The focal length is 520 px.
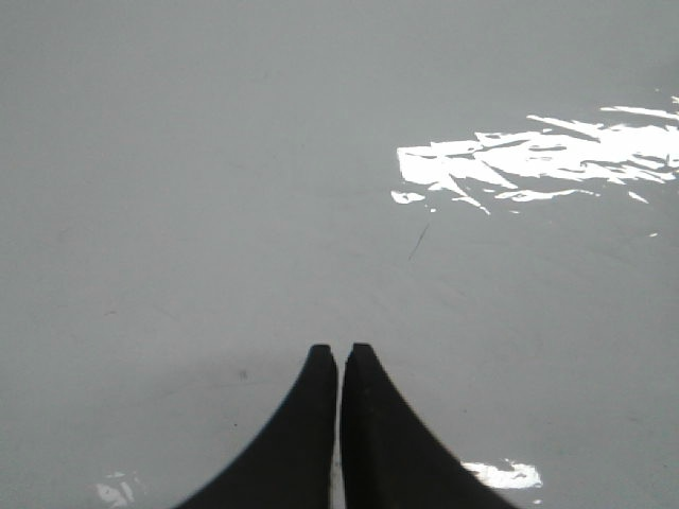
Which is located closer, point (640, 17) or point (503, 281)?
point (503, 281)

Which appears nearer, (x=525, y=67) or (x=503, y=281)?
(x=503, y=281)

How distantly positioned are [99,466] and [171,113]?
146 mm

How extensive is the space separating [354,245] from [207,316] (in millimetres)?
64

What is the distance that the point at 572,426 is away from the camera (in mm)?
175

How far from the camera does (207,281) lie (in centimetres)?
20.8

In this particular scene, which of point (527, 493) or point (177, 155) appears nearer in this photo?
point (527, 493)

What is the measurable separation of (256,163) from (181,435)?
0.364 feet

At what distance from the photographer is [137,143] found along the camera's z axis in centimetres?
23.4

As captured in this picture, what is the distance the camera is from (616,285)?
197 millimetres

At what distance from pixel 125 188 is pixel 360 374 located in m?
0.168

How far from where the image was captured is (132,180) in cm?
22.7

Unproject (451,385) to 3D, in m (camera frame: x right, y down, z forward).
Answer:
(0.039, 0.053, 0.183)

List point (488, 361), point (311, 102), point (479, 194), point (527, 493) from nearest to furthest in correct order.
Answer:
point (527, 493)
point (488, 361)
point (479, 194)
point (311, 102)

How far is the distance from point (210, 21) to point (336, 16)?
0.204ft

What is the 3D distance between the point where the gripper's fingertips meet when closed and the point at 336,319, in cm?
8.1

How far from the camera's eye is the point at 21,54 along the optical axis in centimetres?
25.3

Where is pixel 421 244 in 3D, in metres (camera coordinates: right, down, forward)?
(0.032, 0.004, 0.207)

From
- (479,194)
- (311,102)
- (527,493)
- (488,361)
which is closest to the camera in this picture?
(527,493)

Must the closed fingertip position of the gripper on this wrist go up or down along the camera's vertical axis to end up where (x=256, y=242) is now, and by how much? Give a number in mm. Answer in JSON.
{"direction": "up", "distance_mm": 29}

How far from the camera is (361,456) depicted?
0.254ft

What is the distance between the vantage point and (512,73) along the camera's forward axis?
0.778ft

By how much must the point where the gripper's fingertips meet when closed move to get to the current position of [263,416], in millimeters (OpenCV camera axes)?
(-27, 32, 71)

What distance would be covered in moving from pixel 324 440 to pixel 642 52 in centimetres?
23.7

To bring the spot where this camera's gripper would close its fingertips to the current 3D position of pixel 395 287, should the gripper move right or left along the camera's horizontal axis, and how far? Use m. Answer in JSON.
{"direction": "right", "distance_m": 0.022}

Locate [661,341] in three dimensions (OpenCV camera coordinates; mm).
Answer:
(114, 39, 188)

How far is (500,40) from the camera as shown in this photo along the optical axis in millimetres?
244
